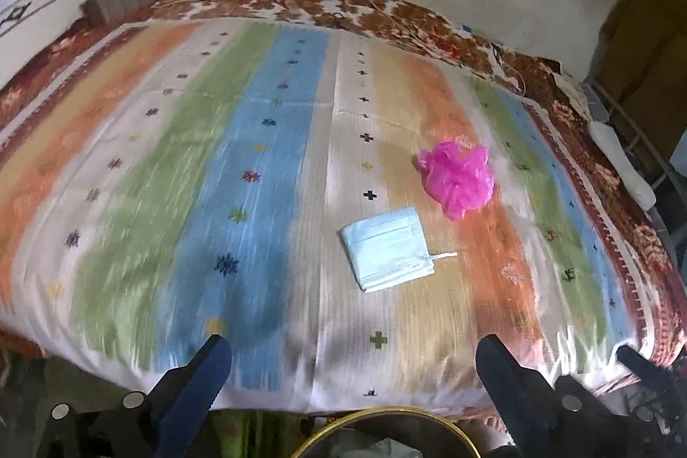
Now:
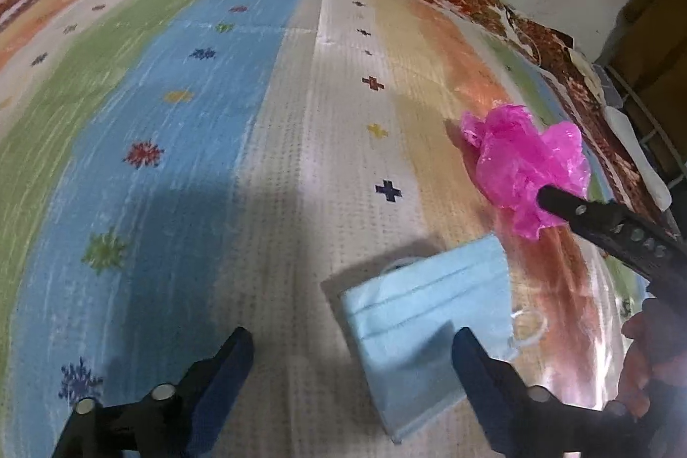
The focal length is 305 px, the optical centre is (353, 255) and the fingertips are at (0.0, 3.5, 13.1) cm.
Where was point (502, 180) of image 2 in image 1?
[439, 186]
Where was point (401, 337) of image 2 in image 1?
[366, 245]
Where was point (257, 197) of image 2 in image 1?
[307, 196]
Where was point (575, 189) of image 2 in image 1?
[483, 186]
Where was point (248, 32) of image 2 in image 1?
[291, 106]
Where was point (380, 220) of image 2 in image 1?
[364, 208]
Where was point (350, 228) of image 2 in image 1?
[349, 211]
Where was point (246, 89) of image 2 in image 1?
[296, 145]
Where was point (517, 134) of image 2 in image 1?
[446, 159]
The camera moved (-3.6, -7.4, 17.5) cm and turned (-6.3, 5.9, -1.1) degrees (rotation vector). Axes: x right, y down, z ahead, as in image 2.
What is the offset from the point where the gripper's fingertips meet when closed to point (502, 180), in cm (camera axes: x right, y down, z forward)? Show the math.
Same point in image 1: (439, 186)
Lens distortion: too large to triangulate
Estimated depth ≈ 20.5 cm
Right of the camera ≈ 11.2 cm
Down from the camera ≈ -5.6 cm
Offset = (right, down, depth) − fingertips = (11.2, -5.6, 20.5) − (0.0, 3.5, 13.1) = (11.2, -9.1, 7.4) cm
Is that point where the fingertips would close? no
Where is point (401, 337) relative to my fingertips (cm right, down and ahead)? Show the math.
Same point in image 1: (366, 245)
Lens distortion: small
Without the rotation = (366, 245) rotated by (6.3, -5.9, 1.1) degrees = (335, 211)
Disparity in y = 211 − 337 = -126 px
Pixels from centre = 211 − 255 = -44 px
Depth = (focal length × move down − pixels from centre × move ahead) / disparity = (305 × (-7.4) − (-44) × 17.5) / (-126) = (-2257 − (-770)) / (-126) = -1487 / (-126) = 11.8 cm
Right of the camera = (x − centre x) × depth / focal length = (401 − 353) × 11.8 / 305 = 1.9 cm
Down from the camera = (y − centre y) × depth / focal length = (337 − 255) × 11.8 / 305 = 3.2 cm
Offset = (right, down, depth) − fingertips = (1.9, 3.2, 11.8) − (0.0, 3.5, 13.1) = (1.9, -0.3, -1.3) cm
Is that point where the fingertips would close? yes
